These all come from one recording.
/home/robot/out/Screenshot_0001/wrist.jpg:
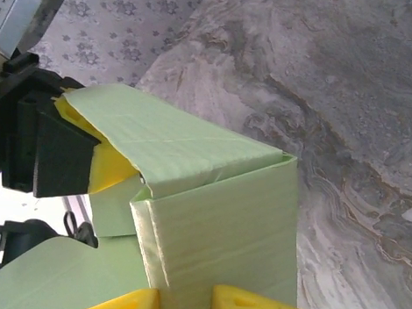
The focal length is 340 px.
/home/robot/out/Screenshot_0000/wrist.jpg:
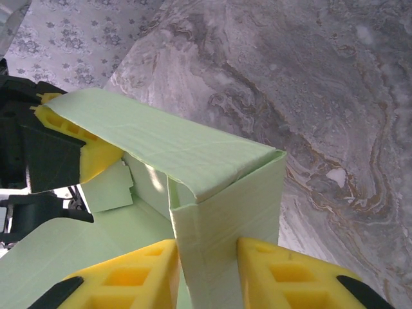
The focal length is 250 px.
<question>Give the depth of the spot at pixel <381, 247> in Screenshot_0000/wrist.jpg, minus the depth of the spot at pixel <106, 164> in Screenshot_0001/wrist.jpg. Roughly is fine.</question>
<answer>4 centimeters</answer>
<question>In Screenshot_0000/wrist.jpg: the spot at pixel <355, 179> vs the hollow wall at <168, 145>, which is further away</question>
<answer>The spot at pixel <355, 179></answer>
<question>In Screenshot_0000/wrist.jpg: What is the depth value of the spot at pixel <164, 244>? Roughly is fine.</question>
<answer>8 centimeters</answer>
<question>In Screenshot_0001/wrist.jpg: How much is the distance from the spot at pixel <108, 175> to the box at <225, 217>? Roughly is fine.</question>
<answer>13 centimeters</answer>
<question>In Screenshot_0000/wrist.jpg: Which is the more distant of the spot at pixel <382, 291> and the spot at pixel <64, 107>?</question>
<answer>The spot at pixel <382, 291></answer>
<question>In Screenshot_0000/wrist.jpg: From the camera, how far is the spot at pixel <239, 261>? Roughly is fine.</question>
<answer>9 centimeters</answer>
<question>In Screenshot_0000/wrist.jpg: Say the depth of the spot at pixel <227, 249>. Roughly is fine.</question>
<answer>9 centimeters</answer>
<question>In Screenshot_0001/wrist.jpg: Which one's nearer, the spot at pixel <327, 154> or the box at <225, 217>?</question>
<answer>The box at <225, 217></answer>
